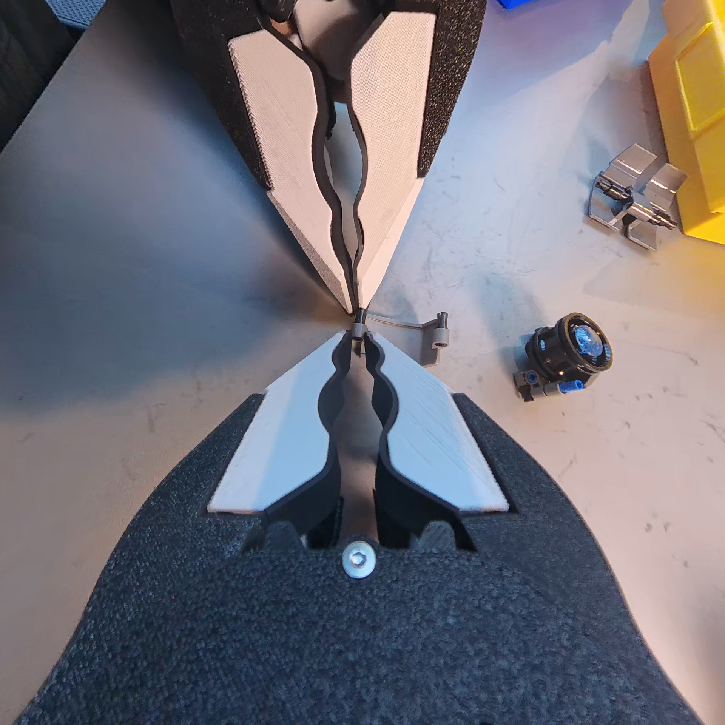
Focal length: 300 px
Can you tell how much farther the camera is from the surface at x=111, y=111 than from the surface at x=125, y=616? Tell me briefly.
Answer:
Looks like 111 mm.
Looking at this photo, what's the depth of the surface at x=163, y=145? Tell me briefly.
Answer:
160 mm from the camera.
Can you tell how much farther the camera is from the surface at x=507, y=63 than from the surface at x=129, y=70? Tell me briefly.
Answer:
Estimated 68 mm.
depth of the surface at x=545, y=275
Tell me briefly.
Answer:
Roughly 192 mm.
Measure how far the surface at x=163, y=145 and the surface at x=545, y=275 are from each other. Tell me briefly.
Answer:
Close to 231 mm.
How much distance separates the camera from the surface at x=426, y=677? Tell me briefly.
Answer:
About 40 mm.
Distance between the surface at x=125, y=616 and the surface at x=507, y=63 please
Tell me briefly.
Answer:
Somewhere around 361 mm.
